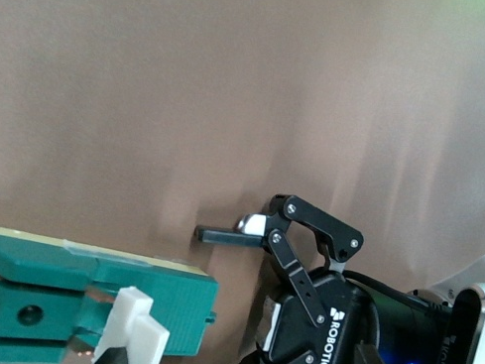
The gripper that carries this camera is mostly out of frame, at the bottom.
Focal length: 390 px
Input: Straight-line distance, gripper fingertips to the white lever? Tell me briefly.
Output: About 1.7 inches.
